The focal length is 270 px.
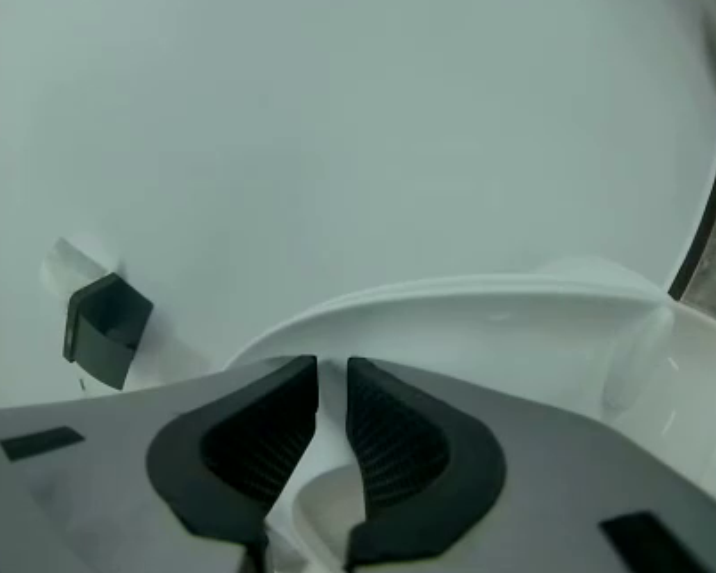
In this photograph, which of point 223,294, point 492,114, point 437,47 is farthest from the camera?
point 223,294

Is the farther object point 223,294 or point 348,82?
point 223,294

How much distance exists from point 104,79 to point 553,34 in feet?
2.58

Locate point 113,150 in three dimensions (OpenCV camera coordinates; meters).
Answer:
(-0.413, -0.209, 0.304)

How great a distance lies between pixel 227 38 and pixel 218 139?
160mm

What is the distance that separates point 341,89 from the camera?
0.30 m

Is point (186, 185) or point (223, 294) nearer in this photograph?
point (186, 185)

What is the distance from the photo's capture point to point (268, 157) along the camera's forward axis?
0.33 meters

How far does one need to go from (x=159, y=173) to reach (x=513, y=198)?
0.56 metres

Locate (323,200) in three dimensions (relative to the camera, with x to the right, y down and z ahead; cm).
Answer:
(-4.9, -12.1, 36.2)

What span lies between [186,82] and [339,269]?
0.38 meters

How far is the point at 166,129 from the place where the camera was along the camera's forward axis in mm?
302

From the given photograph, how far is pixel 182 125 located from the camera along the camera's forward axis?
0.992 feet

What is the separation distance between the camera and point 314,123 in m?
0.32

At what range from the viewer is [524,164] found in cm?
35.7

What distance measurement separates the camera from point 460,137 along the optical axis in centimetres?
33.8

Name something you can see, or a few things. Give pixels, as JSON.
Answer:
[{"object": "seat", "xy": [472, 317]}]

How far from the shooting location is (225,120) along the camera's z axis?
30.6cm
